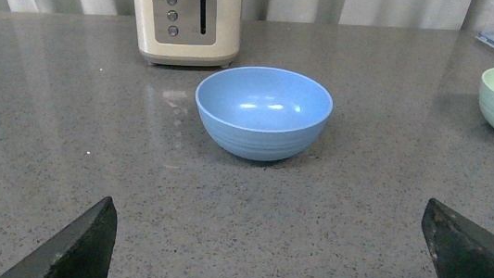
Do you have the blue bowl in sight? Return a boolean. -> true
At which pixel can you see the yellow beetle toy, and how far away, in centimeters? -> no yellow beetle toy in this image
